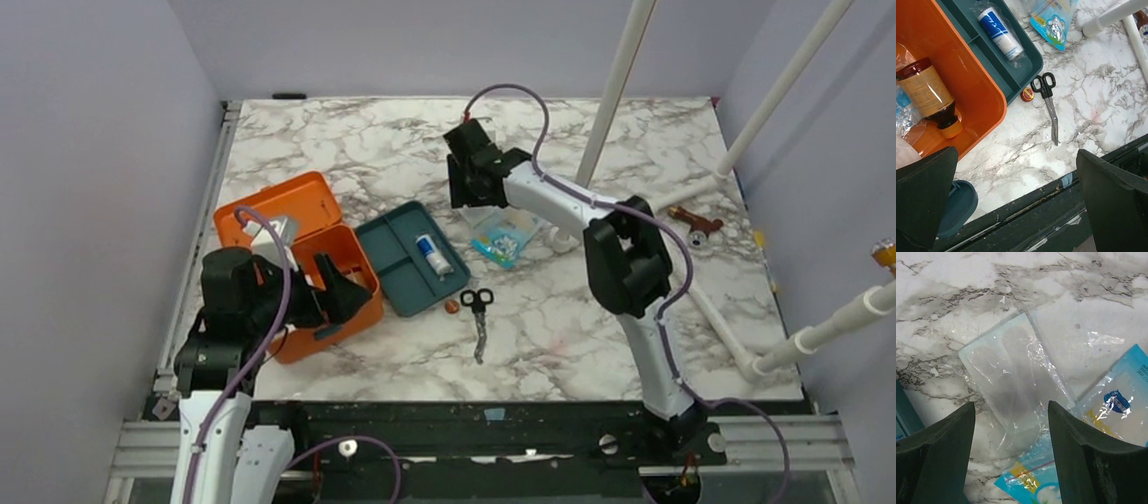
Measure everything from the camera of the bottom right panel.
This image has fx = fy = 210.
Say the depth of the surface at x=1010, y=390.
18.5cm.
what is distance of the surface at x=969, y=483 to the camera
20.4cm.
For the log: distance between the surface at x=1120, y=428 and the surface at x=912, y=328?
20.0cm.
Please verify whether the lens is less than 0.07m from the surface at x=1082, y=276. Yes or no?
No.
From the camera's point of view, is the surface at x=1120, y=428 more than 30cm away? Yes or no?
No.
